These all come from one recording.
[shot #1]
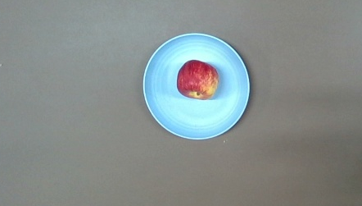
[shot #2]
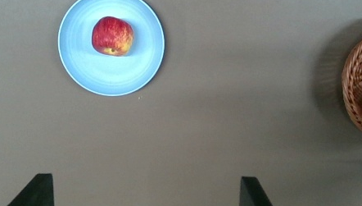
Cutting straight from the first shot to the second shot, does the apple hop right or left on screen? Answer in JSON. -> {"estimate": "left"}
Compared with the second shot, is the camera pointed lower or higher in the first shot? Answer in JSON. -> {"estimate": "higher"}
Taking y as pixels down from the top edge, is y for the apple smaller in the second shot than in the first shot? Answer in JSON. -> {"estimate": "yes"}
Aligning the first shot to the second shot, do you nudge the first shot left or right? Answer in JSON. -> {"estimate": "left"}
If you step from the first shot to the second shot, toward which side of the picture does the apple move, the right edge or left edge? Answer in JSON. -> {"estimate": "left edge"}
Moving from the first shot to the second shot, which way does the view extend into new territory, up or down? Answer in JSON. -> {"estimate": "down"}
